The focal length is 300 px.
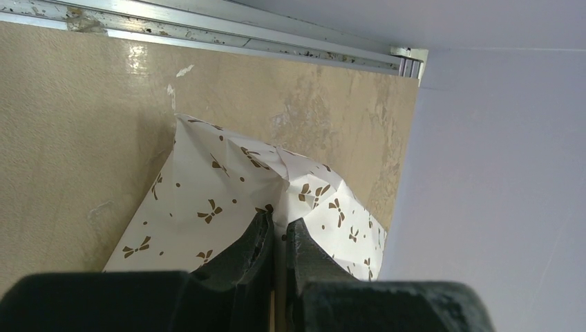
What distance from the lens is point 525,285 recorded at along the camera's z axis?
1.489ft

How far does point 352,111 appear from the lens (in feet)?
1.223

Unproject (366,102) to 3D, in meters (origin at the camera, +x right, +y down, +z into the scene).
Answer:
(0.091, -0.087, 0.390)

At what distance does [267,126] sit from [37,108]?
0.163 meters

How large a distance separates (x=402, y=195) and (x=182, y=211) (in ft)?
1.557

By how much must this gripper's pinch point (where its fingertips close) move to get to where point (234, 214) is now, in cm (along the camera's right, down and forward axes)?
(-2.7, 0.1, 1.4)

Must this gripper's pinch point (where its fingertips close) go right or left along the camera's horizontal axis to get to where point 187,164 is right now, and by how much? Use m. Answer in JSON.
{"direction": "left", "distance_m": 0.057}

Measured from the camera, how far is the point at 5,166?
0.152 m

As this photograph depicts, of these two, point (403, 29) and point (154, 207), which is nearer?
point (154, 207)

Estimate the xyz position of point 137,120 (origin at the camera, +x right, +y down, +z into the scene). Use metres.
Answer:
(-0.104, -0.032, 0.193)

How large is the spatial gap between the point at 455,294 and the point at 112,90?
0.668 ft

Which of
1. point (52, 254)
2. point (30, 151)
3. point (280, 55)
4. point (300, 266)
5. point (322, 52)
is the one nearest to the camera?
point (300, 266)

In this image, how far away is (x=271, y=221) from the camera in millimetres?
129

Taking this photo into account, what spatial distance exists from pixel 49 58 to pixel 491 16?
0.343m

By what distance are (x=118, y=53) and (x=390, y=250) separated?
572 mm

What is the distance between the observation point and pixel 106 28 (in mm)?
186

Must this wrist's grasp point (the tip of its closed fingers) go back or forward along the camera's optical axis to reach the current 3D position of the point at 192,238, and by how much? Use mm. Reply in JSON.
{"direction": "forward", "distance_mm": 23}

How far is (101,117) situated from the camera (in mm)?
178

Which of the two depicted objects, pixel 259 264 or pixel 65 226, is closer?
pixel 259 264

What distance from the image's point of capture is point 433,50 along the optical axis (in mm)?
498

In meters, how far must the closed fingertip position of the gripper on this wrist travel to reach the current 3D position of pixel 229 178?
0.036

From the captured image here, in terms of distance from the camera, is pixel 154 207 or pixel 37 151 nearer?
pixel 37 151

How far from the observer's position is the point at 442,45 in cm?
46.1

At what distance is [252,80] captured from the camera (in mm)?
251

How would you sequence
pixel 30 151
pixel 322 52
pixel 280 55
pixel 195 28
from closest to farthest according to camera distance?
pixel 30 151 → pixel 195 28 → pixel 280 55 → pixel 322 52

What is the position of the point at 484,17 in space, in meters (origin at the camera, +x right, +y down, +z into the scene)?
(0.175, -0.141, 0.275)

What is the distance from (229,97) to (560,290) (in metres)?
0.527
